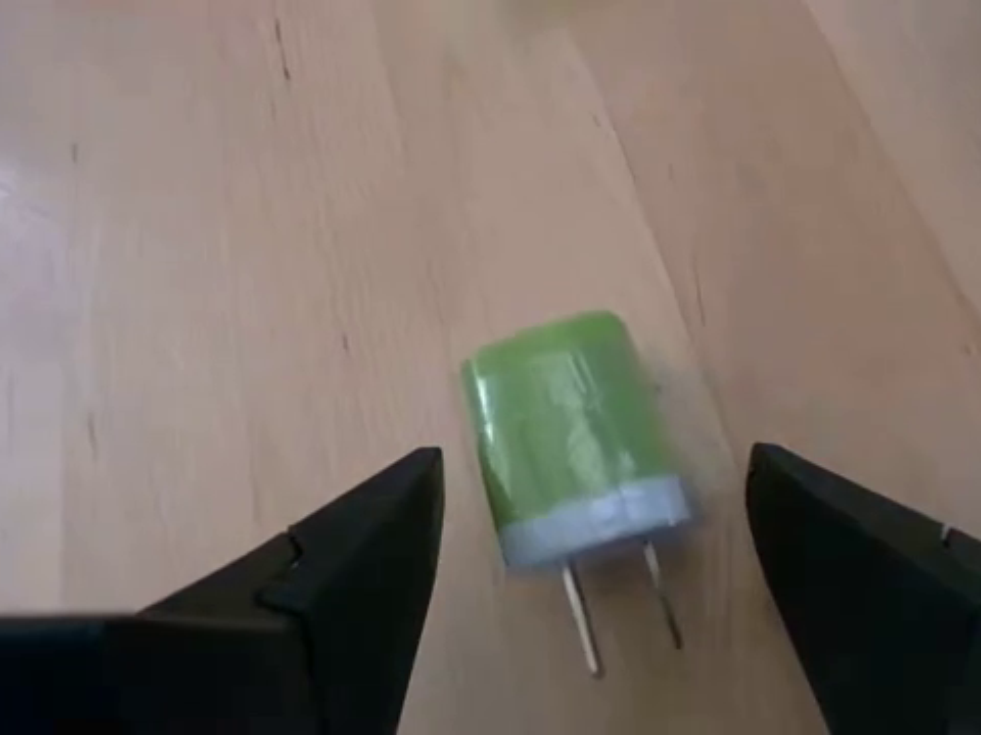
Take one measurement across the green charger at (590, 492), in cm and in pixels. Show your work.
True size ~ 2.7 cm
Opposite edges: (496, 527), (673, 463)
Size in the image = sqrt((673 - 496)**2 + (527 - 463)**2) = 188 px
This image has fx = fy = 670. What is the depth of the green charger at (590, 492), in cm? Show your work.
Depth = focal length * true size / size in the image = 670 * 2.7 / 188 = 9.6 cm
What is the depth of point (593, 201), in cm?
14.0
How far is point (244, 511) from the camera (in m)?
0.14
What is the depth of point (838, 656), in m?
0.08
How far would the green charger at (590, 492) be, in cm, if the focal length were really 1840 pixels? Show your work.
Depth = focal length * true size / size in the image = 1840 * 2.7 / 188 = 26.4 cm
